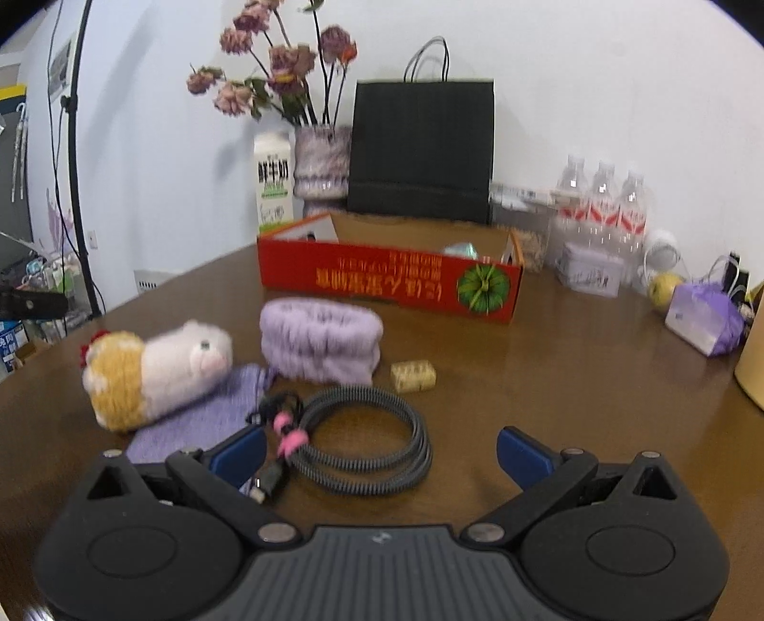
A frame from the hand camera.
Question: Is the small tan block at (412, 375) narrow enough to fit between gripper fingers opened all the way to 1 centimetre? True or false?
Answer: False

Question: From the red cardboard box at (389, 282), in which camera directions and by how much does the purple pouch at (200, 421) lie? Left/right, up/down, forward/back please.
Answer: Left by 13.6 centimetres, down by 12.4 centimetres, back by 17.7 centimetres

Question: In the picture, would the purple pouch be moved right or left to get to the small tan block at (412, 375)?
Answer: Right

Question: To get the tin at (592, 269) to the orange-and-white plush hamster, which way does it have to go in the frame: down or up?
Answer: Down

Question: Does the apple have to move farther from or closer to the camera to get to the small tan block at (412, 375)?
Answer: Closer

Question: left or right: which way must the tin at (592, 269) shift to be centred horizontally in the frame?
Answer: Left

